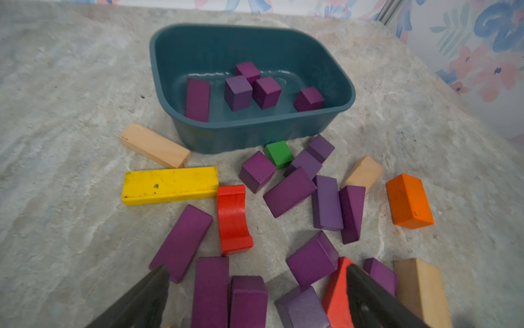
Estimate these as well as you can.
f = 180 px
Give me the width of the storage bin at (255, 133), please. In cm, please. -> 16.5 cm.
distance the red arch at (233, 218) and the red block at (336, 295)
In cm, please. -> 11.7 cm.
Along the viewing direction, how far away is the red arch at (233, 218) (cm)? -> 18.7 cm.
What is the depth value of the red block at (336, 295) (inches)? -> 6.7 in.
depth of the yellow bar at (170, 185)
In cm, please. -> 18.5 cm.
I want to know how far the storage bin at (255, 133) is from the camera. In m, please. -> 0.204 m.
